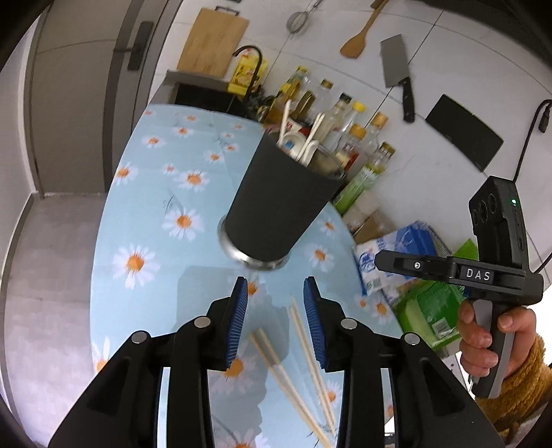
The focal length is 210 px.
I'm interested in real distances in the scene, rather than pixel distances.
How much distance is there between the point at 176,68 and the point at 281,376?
4.014 feet

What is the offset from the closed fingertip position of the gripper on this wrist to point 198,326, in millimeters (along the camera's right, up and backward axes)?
(-31, -4, 55)

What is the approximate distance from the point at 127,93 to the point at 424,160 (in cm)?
130.5

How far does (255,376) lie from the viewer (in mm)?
192

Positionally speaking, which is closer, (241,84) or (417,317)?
(417,317)

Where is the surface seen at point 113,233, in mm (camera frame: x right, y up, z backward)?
(-215, -4, -219)

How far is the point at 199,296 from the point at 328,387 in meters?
0.199

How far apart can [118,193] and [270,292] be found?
10.87 inches

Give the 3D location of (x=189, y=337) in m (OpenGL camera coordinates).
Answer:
(-0.033, -0.040, -0.068)

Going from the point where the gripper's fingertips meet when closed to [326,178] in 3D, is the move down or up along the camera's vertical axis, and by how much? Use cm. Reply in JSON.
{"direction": "up", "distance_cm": 8.5}

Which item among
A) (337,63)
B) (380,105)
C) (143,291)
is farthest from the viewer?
(337,63)

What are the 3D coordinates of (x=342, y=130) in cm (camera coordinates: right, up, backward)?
(16.8, 26.0, -49.1)

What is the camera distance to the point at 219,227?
0.312 meters

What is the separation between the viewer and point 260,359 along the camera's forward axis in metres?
0.208

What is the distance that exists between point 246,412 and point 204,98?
3.789ft

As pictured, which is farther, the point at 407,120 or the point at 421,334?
the point at 407,120

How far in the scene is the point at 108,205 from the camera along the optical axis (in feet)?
0.778

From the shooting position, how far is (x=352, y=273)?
0.377m

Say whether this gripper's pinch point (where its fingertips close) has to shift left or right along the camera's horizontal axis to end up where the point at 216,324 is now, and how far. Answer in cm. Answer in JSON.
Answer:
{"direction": "left", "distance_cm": 2.5}

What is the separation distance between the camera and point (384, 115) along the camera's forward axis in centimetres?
39.5

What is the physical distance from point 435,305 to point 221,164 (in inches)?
20.12

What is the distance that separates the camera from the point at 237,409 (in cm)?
15.7

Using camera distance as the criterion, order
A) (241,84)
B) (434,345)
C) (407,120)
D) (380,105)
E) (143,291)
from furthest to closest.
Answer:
1. (241,84)
2. (380,105)
3. (407,120)
4. (434,345)
5. (143,291)

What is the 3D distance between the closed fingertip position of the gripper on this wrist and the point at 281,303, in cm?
15.6

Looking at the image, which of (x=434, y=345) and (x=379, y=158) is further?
(x=379, y=158)

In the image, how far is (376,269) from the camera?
0.368 meters

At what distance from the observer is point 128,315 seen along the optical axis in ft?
0.565
